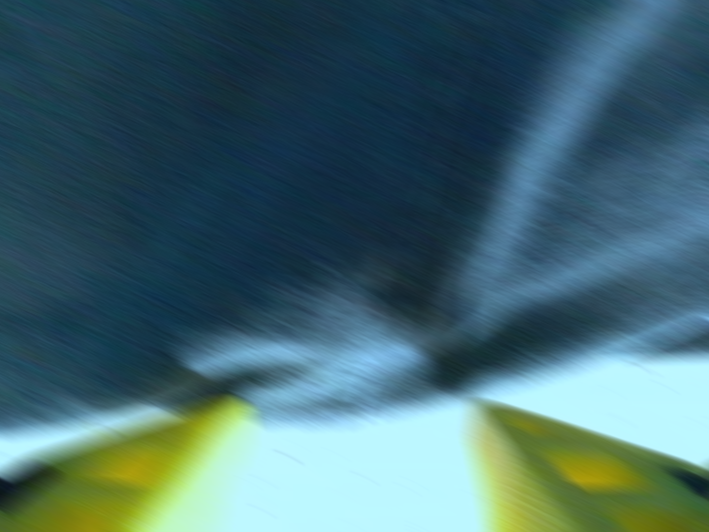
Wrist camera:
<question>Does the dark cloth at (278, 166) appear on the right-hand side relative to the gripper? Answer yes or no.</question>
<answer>no</answer>
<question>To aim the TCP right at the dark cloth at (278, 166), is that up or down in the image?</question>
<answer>up</answer>
